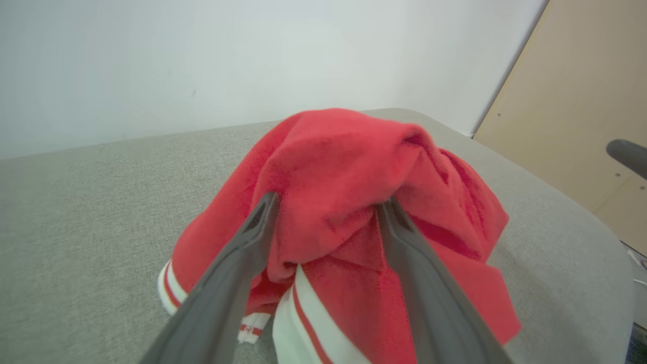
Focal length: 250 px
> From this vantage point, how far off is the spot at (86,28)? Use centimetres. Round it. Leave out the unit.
30
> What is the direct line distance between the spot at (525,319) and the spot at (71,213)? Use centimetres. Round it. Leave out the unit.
38
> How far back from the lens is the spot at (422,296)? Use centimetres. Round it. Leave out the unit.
6
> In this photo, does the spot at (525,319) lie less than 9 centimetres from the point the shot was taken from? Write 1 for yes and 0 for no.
0
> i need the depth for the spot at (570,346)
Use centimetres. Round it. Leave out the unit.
20
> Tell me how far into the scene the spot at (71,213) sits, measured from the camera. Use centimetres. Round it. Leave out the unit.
17
